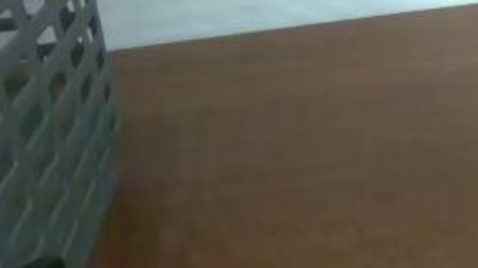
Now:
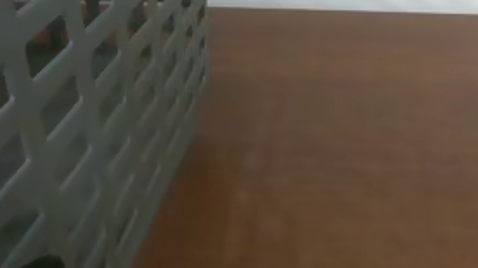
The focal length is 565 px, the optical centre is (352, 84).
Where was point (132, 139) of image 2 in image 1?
[34, 202]
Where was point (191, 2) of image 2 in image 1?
[85, 50]
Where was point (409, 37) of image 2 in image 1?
[325, 47]
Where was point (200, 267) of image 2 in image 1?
out of view
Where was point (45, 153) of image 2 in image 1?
out of view
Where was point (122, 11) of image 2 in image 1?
out of view
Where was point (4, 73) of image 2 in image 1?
out of view
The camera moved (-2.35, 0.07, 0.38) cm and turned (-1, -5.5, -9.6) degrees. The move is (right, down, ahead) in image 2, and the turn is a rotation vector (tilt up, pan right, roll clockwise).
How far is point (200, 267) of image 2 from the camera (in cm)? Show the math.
In image 1: out of view, so can't triangulate
Depth ≈ 31.4 cm
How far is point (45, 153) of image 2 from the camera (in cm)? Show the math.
In image 1: out of view, so can't triangulate
Depth ≈ 18.5 cm
